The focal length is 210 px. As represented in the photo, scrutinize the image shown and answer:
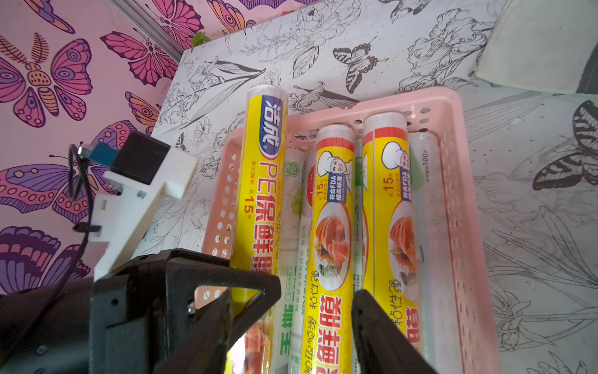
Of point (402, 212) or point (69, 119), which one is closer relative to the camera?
point (402, 212)

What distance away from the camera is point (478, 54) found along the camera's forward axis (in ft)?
0.82

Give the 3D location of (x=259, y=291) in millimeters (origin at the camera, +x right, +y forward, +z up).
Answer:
(-22, 137, -65)

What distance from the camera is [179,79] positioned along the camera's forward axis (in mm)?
581

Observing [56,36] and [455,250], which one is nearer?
[455,250]

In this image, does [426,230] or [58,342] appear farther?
[426,230]

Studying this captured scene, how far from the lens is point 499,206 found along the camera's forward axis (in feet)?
0.66

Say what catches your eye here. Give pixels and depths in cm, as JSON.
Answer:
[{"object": "basket", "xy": [453, 194], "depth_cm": 17.6}, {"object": "plastic wrap roll", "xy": [263, 194], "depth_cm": 15.9}]

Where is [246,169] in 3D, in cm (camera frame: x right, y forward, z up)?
(-3.7, 16.3, 1.0)

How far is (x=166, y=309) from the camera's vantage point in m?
0.12

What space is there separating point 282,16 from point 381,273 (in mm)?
506

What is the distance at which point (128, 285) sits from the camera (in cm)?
10.9

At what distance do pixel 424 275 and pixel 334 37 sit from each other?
36.5 centimetres

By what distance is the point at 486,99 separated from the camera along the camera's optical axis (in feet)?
0.76

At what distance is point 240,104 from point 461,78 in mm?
357

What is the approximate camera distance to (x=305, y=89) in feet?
1.18

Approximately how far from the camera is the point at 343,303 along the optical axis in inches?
6.63
